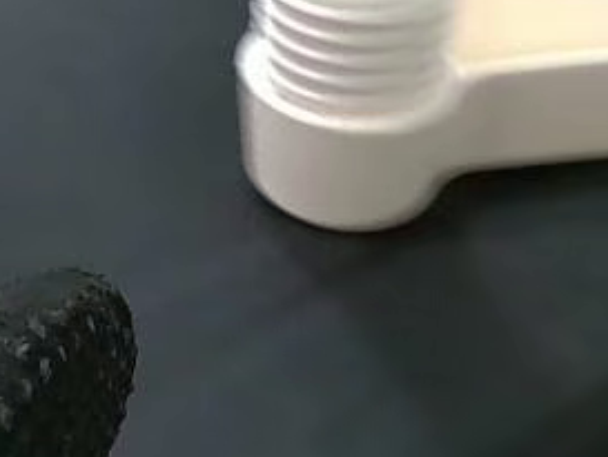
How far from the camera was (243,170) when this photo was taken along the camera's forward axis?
10.18 inches

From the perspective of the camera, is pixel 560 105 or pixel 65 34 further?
pixel 65 34

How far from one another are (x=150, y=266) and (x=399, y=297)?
6.3 centimetres

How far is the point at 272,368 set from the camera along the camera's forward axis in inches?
8.30

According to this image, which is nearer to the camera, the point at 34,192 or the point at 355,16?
the point at 355,16

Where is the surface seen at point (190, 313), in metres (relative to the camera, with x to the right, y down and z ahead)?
(-0.027, 0.020, 0.221)

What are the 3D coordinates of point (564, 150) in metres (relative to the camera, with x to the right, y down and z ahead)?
(0.075, -0.022, 0.257)

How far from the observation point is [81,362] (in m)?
0.087

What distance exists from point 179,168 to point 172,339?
2.39 inches

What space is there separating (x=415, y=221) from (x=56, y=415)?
0.575 ft

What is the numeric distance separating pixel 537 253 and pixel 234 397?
0.091 metres

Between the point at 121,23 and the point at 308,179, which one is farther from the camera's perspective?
the point at 121,23

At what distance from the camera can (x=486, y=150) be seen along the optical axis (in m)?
0.249

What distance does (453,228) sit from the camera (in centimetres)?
24.6

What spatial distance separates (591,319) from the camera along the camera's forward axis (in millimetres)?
226

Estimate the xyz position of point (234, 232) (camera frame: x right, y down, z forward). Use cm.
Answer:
(-1.8, 0.1, 24.1)

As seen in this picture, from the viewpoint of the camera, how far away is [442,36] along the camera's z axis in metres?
0.217

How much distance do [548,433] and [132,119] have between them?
0.149m

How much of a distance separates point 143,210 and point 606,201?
13.0 cm

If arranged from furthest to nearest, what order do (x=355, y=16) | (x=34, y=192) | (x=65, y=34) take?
1. (x=65, y=34)
2. (x=34, y=192)
3. (x=355, y=16)

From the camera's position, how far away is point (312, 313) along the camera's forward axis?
0.223m

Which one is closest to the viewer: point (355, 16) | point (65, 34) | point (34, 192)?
point (355, 16)

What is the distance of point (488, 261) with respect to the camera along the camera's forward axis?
9.37 inches
